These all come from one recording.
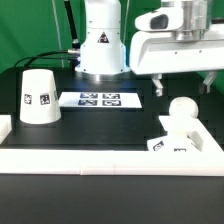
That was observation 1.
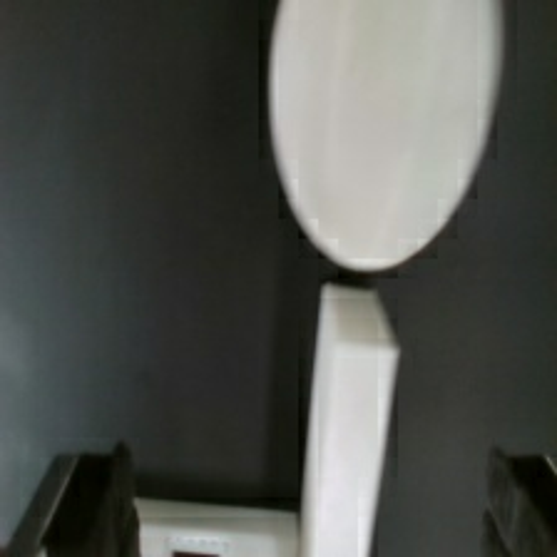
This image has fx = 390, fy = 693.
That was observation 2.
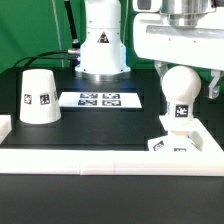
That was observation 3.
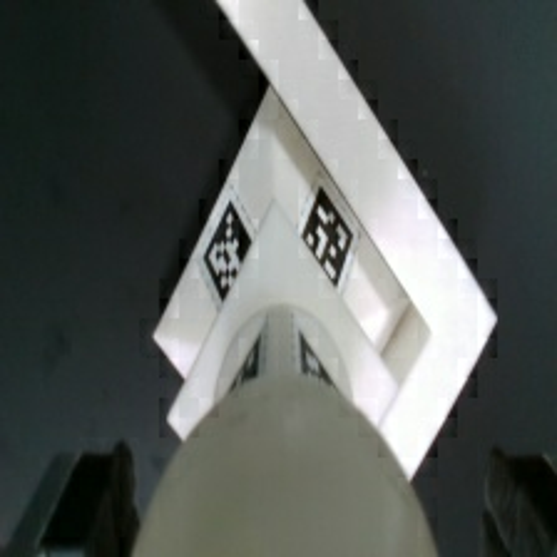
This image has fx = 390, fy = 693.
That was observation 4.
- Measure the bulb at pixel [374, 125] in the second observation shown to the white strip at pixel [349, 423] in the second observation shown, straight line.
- 6.0 cm
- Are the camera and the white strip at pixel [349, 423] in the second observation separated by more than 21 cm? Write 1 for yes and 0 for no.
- 0
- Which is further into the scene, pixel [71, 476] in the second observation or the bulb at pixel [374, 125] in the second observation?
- the bulb at pixel [374, 125] in the second observation
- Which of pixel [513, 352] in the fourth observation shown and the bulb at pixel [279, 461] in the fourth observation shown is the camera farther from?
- pixel [513, 352] in the fourth observation shown
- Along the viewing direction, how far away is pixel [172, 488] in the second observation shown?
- 17.4 cm
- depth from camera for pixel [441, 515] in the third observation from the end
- 18.4 cm
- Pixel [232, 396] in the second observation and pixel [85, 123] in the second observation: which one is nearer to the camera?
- pixel [85, 123] in the second observation
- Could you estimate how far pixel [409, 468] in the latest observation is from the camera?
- 17.3 cm
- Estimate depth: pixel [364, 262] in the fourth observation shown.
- 18.0 cm
